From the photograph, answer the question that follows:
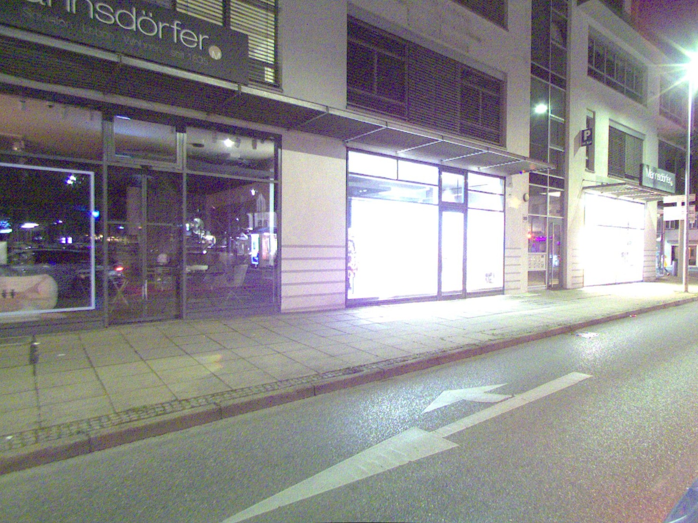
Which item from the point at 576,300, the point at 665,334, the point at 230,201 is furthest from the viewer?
the point at 230,201

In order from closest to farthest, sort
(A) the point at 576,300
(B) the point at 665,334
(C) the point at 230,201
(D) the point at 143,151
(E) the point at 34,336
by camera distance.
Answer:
(E) the point at 34,336 → (B) the point at 665,334 → (D) the point at 143,151 → (A) the point at 576,300 → (C) the point at 230,201

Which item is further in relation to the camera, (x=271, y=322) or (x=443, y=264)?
(x=443, y=264)

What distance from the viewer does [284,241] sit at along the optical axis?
8.80 m

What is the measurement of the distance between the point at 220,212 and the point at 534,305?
9.64 metres

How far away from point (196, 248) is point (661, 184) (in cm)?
1760

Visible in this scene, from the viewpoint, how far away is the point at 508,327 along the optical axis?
25.3 feet

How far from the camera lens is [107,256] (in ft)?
23.1

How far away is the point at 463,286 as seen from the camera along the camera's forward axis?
12103 mm

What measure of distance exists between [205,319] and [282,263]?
5.95ft

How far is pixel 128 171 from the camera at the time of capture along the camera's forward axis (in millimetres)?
7304

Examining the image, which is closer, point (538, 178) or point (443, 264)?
point (443, 264)

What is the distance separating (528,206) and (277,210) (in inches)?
468

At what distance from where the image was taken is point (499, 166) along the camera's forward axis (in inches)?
486

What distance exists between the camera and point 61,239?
94.6 feet

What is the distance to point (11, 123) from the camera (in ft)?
27.2

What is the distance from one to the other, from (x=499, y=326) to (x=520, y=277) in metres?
6.48

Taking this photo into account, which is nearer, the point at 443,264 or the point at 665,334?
the point at 665,334

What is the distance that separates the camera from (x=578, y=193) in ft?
51.8

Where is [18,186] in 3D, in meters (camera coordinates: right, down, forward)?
(-12.03, -2.62, 16.33)

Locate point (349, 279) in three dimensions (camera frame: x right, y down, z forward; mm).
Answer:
(9, 380, 9757)

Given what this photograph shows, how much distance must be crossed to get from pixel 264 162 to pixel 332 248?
11.9 ft

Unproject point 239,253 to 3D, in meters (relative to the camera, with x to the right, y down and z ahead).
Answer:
(-3.18, -0.23, 12.78)
